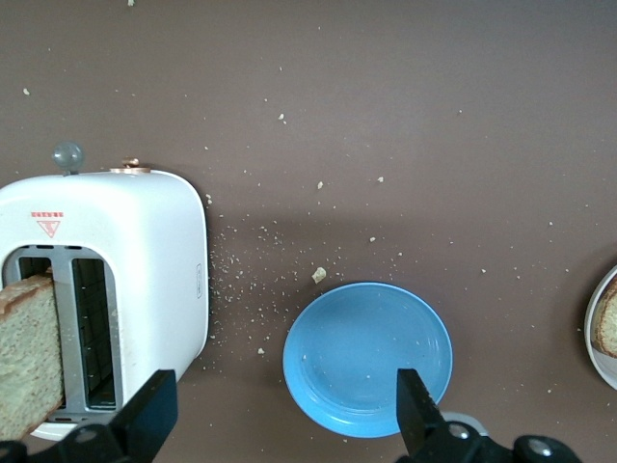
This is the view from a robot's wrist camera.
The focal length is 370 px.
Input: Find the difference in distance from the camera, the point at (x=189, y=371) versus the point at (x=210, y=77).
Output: 6.4 cm.
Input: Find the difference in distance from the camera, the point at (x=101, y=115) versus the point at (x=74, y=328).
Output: 12.2 cm.
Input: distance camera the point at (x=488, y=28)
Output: 38.8 cm.
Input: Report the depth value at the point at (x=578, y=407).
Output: 46.4 cm.
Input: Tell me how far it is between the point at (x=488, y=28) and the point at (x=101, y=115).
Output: 43.0 cm.
